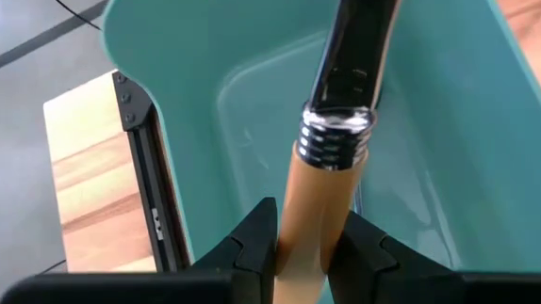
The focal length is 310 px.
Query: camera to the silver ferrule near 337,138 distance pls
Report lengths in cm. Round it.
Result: ~6 centimetres.
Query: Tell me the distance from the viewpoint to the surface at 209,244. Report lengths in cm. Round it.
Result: ~20 centimetres.
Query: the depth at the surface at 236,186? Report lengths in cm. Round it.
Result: ~26 centimetres.
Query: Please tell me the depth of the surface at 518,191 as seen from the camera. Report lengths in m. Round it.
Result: ~0.14 metres.
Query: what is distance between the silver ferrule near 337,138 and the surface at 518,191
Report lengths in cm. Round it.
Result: ~13 centimetres.
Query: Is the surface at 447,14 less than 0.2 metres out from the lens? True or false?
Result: True.
